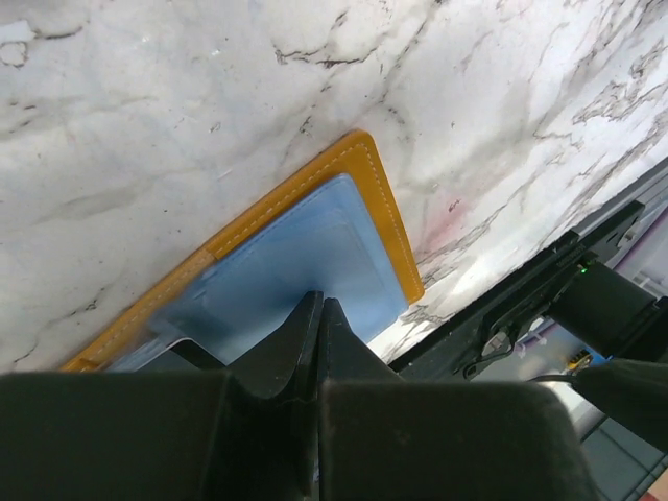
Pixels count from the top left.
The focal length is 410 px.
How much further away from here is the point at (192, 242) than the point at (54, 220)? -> 2.5 cm
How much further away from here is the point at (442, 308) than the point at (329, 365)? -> 16.5 cm
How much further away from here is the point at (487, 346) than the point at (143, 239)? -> 22.8 cm
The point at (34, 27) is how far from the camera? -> 6.7 cm
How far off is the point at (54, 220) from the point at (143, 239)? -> 2.0 cm
